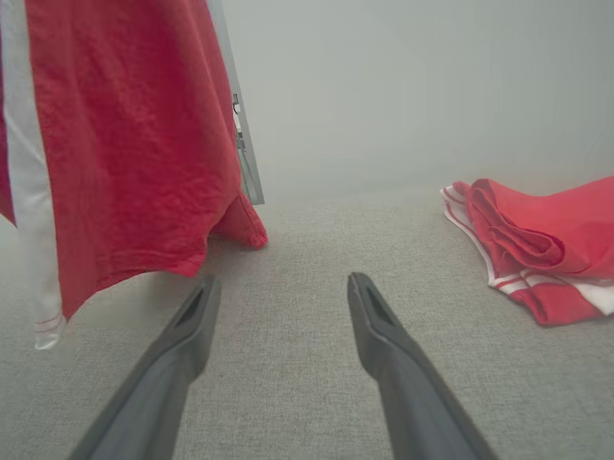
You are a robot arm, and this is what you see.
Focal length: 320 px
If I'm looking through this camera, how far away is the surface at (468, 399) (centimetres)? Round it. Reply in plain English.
Seen from the camera, the surface at (468, 399) lies at a depth of 17 cm.
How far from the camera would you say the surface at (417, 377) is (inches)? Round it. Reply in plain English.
The surface at (417, 377) is at a depth of 3 in.
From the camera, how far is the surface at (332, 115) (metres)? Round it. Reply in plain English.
The estimated depth of the surface at (332, 115) from the camera is 0.68 m.
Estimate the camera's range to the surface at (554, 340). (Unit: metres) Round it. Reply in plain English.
The surface at (554, 340) is at a depth of 0.20 m.
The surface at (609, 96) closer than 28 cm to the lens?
No
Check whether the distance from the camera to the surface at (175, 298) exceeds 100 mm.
Yes
